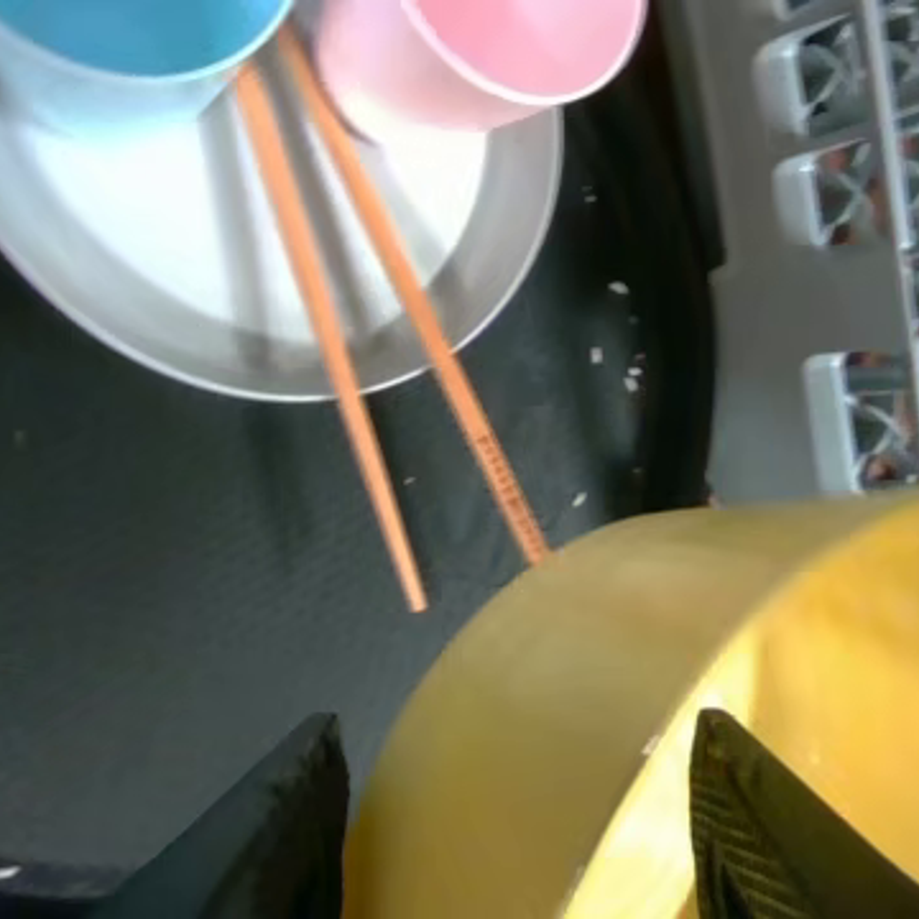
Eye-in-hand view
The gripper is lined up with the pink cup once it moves 1.5 cm left and 7.0 cm up.
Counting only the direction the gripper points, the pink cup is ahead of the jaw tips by 15.0 cm.
